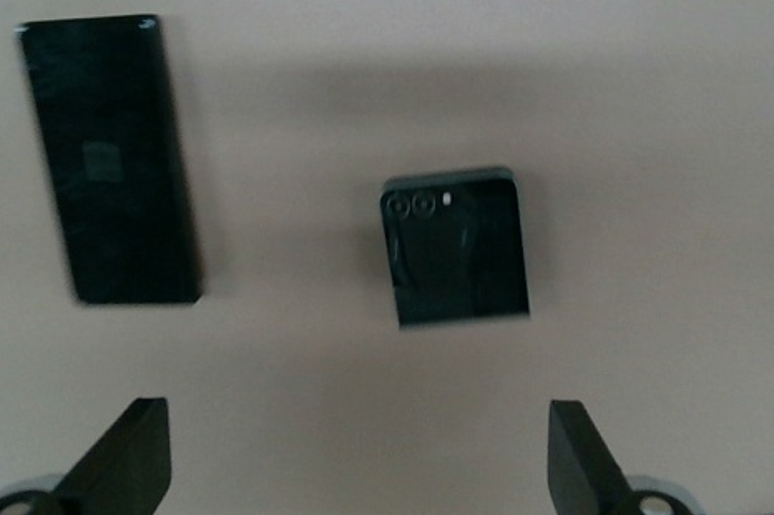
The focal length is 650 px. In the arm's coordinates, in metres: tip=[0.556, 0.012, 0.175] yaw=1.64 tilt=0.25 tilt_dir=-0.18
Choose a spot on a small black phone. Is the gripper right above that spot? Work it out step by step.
Small black phone: at (98, 73)
Where the gripper would land: (401, 183)
Offset right in the picture: about -0.152 m
Offset up in the picture: about 0.057 m
Picture right, in the arm's axes = (cos(yaw), sin(yaw)) = (cos(1.64), sin(1.64)) = (-0.069, 0.998)
Picture up, in the arm's axes = (-sin(yaw), cos(yaw)) = (-0.998, -0.069)
Move = offset right * picture right + offset up * picture up = -0.152 * (-0.069, 0.998) + 0.057 * (-0.998, -0.069) = (-0.046, -0.156) m
New position = tip + move = (0.556, 0.012) + (-0.046, -0.156) = (0.510, -0.144) m
Distance to move = sqrt((-0.046)^2 + (-0.156)^2) = 0.163 m
Lined up (within 0.02 m)? 0.163 >= 0.02, so no
